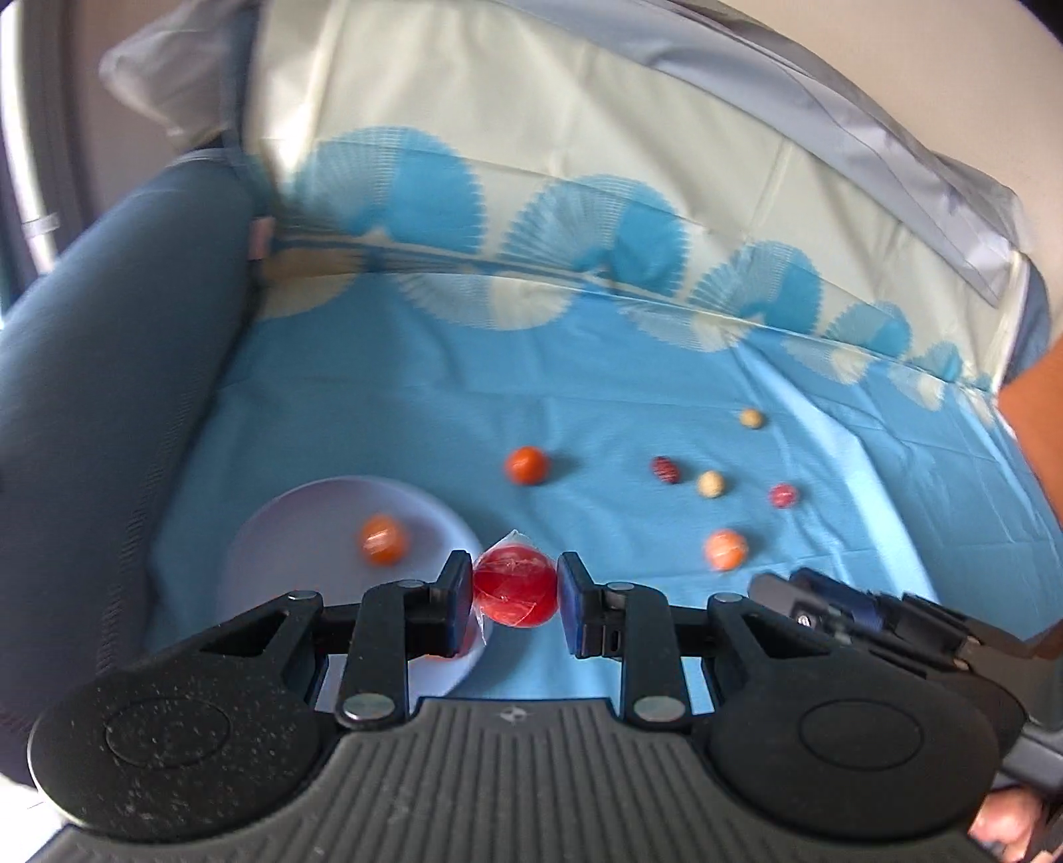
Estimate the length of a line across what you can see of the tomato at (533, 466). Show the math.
Actual span ≈ 4.3 cm
Endpoints: (504, 466), (550, 466)
Apparent span = 550 - 504 = 46 px
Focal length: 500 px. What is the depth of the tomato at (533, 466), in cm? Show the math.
Distance from the camera = focal length * actual span / apparent span = 500 * 4.3 / 46 = 46.7 cm
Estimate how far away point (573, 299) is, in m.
0.658
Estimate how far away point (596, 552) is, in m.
0.429
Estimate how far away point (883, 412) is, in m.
0.695
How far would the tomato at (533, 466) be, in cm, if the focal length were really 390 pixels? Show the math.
Distance from the camera = focal length * actual span / apparent span = 390 * 4.3 / 46 = 36.5 cm
